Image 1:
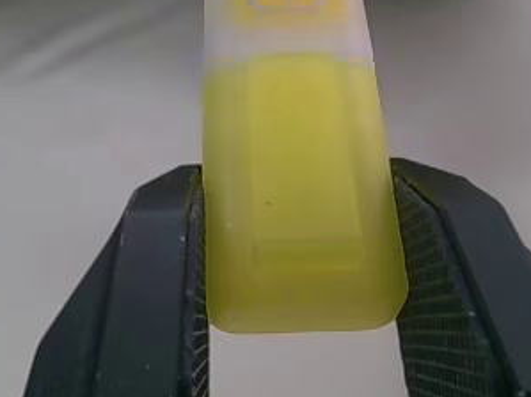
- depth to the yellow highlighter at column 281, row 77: 9.7 centimetres
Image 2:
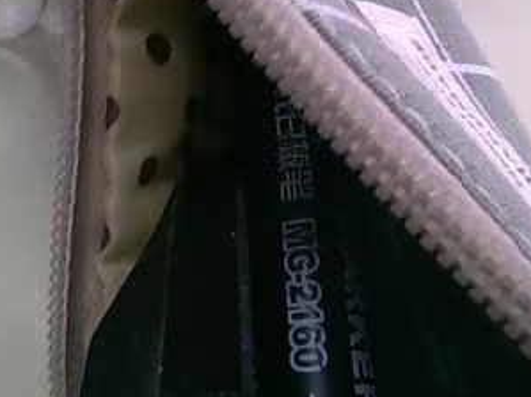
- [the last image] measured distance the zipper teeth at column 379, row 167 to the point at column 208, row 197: 2.7 centimetres
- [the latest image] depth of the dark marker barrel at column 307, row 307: 7.0 centimetres
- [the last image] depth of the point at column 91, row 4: 7.8 centimetres
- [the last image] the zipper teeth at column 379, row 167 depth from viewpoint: 6.0 centimetres
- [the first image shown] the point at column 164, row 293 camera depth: 6.7 centimetres
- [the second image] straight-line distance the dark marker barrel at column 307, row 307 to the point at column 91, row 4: 4.2 centimetres
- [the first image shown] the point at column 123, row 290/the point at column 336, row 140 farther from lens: the point at column 336, row 140
